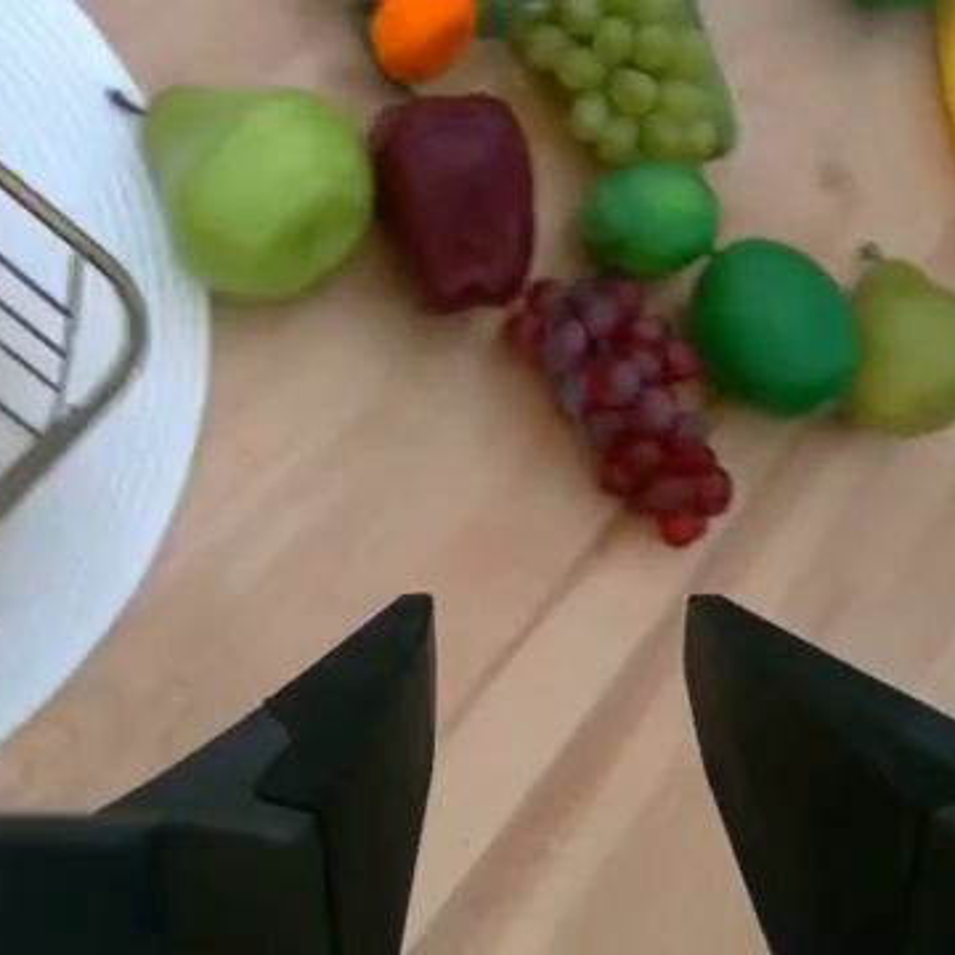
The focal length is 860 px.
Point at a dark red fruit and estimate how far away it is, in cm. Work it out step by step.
Position in the image: (457, 194)
Endpoints: (447, 97), (464, 308)
Apparent size = √((464 − 447)² + (308 − 97)²) = 212 px
Real size ≈ 7.6 cm
Distance = focal length × real size / apparent size = 860 × 7.6 / 212 = 30.8 cm
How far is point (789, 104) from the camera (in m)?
0.46
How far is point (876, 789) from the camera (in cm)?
6.1
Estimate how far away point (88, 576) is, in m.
0.30
